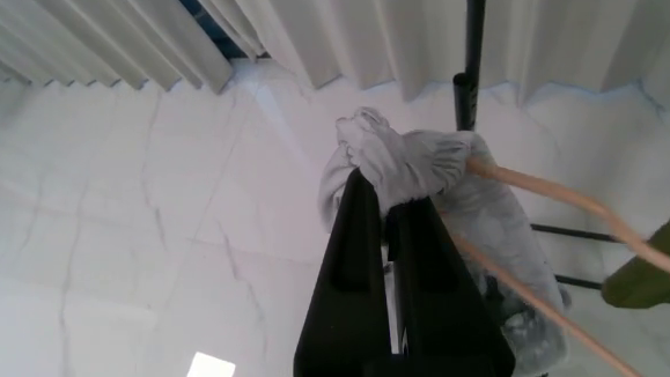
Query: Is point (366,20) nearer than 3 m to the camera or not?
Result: Yes.
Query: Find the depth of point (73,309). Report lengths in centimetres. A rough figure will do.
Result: Point (73,309) sits about 147 cm away.
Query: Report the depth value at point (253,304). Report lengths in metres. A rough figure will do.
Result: Depth: 1.27 m.
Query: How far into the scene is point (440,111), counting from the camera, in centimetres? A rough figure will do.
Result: About 139 cm.
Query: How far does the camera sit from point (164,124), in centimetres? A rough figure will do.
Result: Looks like 178 cm.
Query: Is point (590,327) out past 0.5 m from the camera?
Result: Yes.
